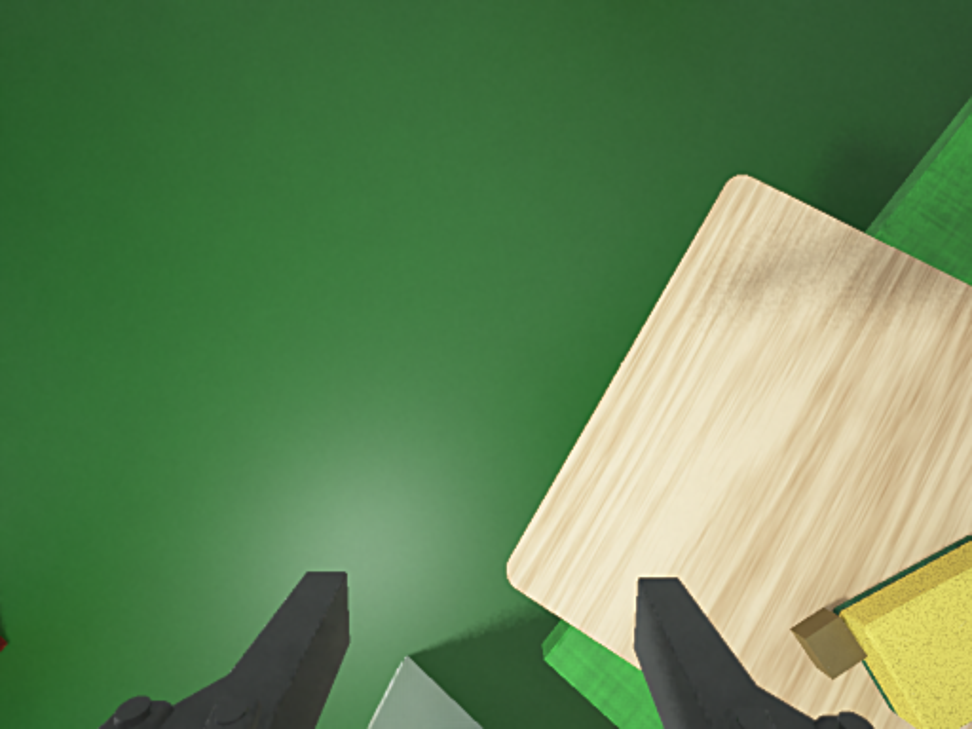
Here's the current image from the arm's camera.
After a 7 cm push forward along its pointing axis, is the end effector still shy of the block at (828, 642)? Answer in JSON.

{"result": true}

Tell me whether the sponge at (919, 638) sits left of the fingers. Answer in JSON.

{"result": false}

side-to-side offset of the block at (828, 642) from fingertips
Answer in cm. Answer in JSON. Positive means left.

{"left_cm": -20.6}

Given the gripper's current pointing direction, how far ahead of the fingertips is the sponge at (919, 638) (cm)? Answer in JSON.

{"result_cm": 15.6}

Point (748, 299): nearer than 19 cm to the end effector's fingertips? Answer in JSON.

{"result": false}

Relative to my gripper, is point (807, 232) on the left or the right? Answer in JSON.

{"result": "right"}

teleop check: sideways distance from claw to point (760, 380) (cm)? Answer in JSON. Use signs: + is left.

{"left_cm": -18.6}

